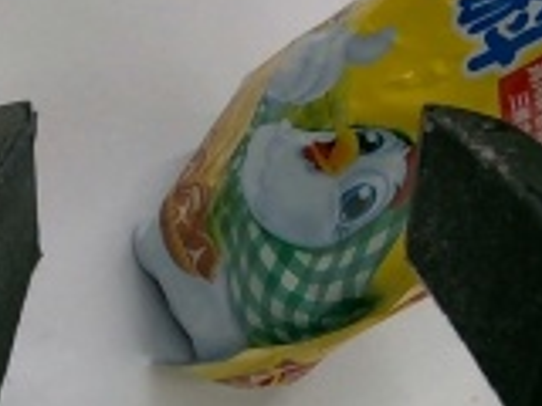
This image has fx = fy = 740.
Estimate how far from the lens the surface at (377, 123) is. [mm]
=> 162 millimetres
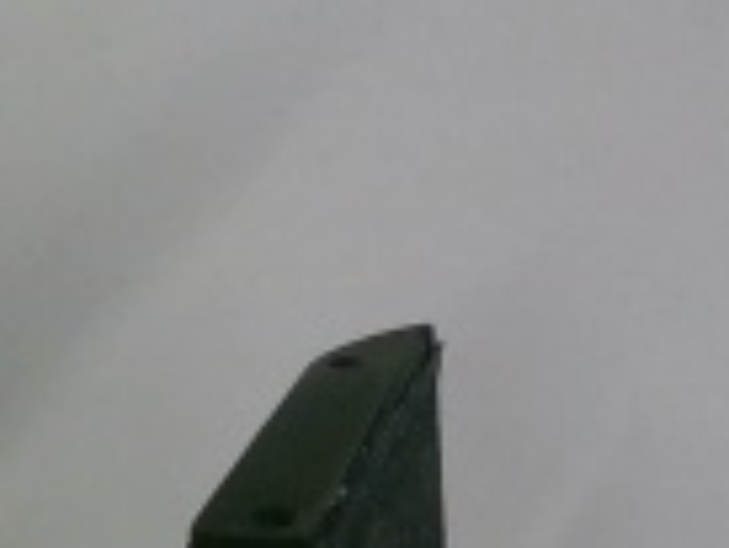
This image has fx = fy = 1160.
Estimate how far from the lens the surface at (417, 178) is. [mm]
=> 202 millimetres
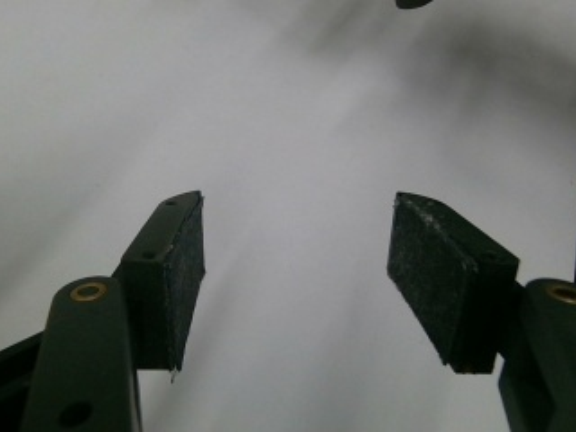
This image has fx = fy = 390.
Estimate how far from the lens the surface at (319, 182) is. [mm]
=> 199 millimetres
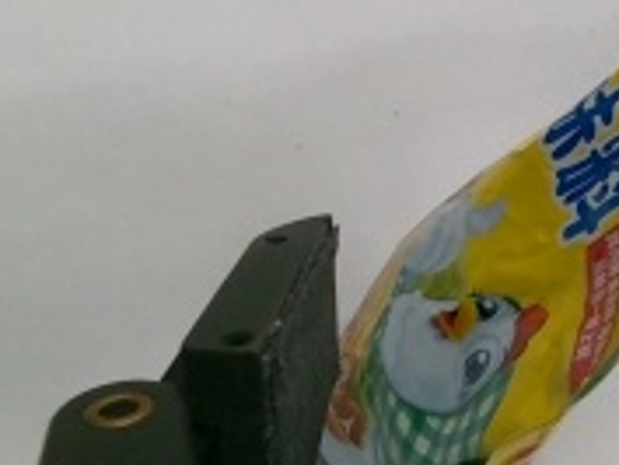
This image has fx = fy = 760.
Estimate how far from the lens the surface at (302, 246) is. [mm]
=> 100 millimetres
